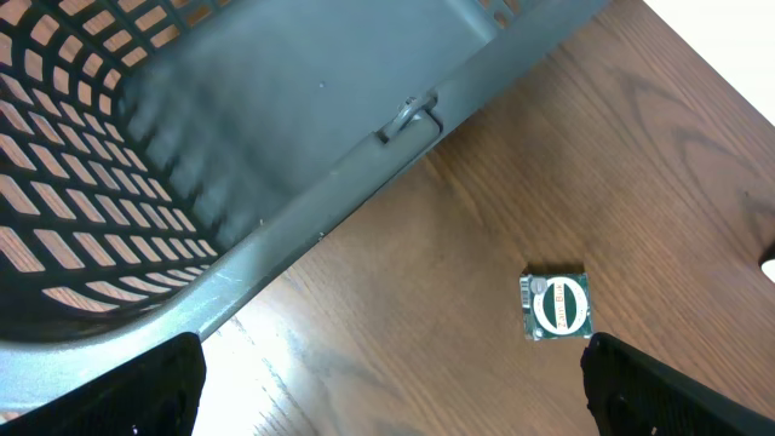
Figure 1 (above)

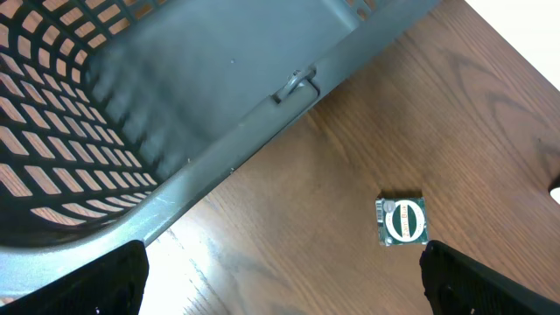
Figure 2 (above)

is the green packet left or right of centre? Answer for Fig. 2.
right
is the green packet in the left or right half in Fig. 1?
right
